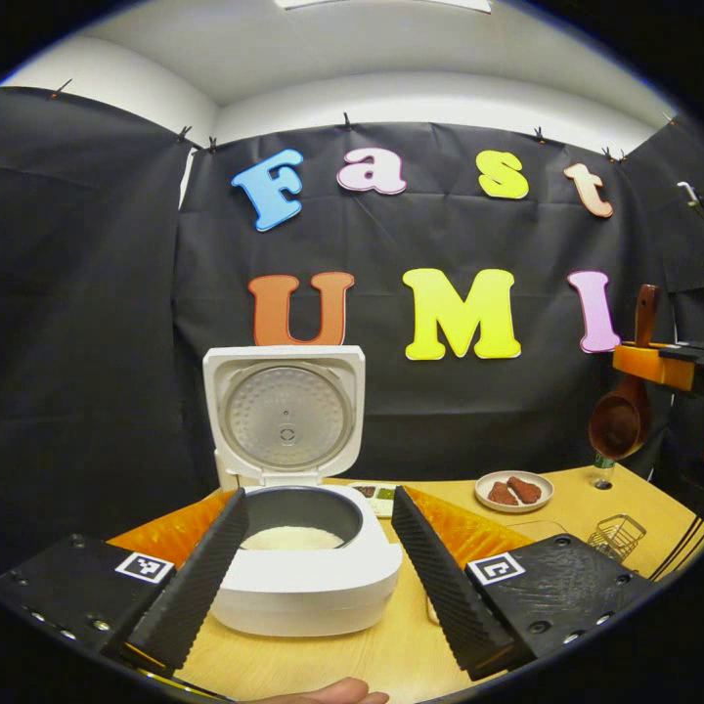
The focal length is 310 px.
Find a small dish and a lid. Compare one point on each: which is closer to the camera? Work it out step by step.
Small dish: pixel (493, 477), depth ≈ 65.0 cm
Lid: pixel (284, 389), depth ≈ 42.4 cm
Comparison: 42.4 < 65.0
Closer: lid
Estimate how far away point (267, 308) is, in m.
0.88
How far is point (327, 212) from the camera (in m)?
0.86
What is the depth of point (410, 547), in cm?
10.9
